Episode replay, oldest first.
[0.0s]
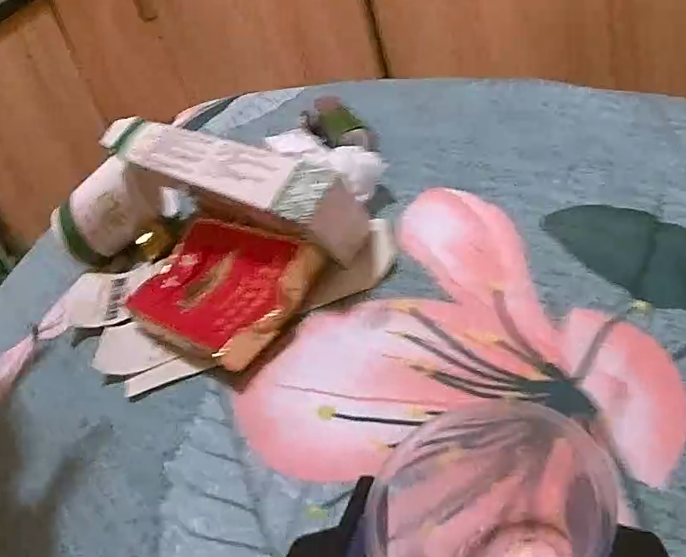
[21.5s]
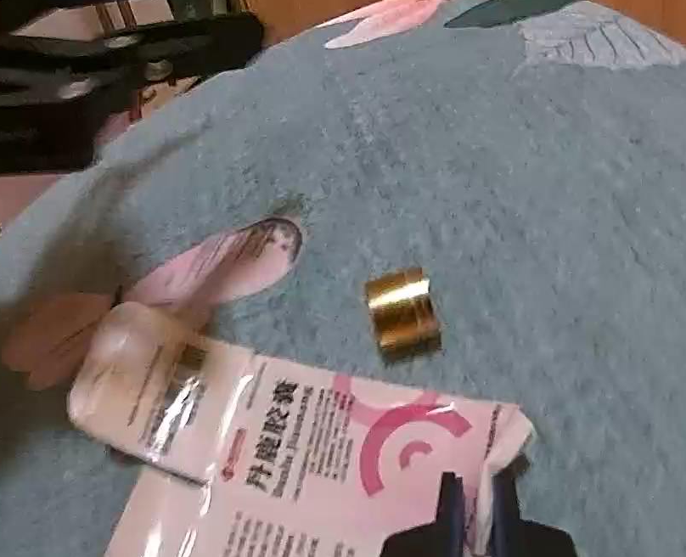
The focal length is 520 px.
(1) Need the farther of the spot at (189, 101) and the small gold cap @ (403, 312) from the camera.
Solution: The spot at (189, 101).
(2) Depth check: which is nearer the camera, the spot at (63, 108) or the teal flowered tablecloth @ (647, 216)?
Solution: The spot at (63, 108).
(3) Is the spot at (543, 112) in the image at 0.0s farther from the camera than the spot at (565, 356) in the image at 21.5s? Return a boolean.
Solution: True
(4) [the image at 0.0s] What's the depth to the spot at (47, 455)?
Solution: 22.5 cm.
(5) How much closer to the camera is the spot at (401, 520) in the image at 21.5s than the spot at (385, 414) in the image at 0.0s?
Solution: 5.4 cm.
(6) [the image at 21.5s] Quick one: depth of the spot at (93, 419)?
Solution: 17.0 cm.
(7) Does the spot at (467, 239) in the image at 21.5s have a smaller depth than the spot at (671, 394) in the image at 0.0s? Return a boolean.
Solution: False
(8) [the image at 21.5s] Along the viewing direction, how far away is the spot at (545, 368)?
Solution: 13.7 cm.
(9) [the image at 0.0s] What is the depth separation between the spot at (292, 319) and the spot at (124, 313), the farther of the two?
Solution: 5.0 cm.
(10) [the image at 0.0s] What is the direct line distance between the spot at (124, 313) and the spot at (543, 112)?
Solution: 26.2 cm.
